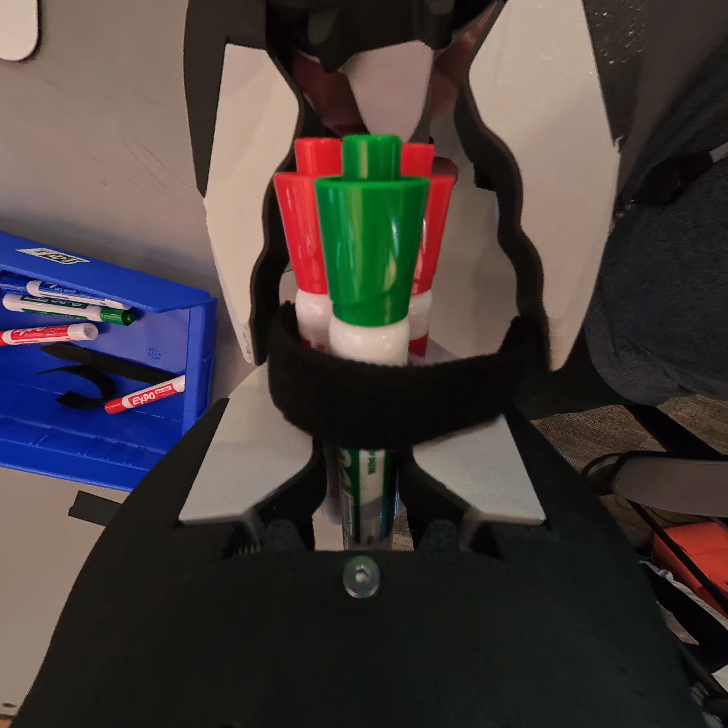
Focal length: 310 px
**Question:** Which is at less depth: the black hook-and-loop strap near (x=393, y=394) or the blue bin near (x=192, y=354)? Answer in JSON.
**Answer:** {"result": "black hook-and-loop strap"}

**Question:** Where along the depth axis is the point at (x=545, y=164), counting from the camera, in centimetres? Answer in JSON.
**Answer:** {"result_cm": 7.5}

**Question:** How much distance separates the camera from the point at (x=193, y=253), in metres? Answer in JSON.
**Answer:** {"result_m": 0.312}

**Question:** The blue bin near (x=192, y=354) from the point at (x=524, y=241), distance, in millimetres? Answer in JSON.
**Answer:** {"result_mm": 310}

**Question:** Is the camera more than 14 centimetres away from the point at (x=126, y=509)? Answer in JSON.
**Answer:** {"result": false}

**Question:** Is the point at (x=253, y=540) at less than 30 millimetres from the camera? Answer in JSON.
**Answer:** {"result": false}

